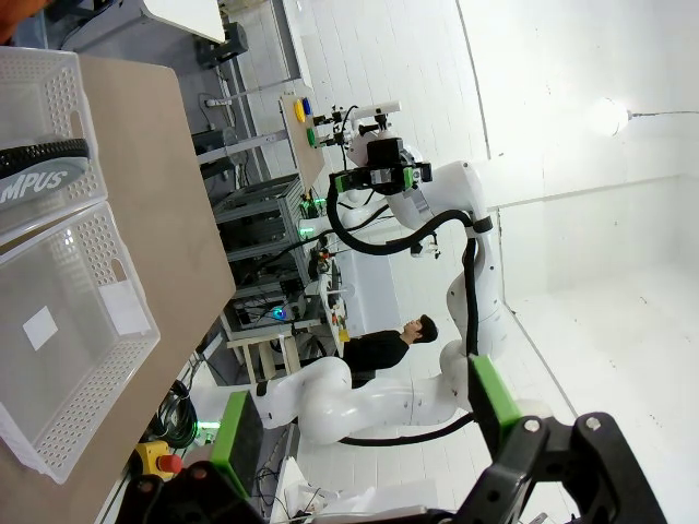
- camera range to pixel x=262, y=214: 2.6m
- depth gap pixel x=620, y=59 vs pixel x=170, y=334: 2.6m
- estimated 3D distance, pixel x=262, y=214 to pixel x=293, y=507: 1.9m
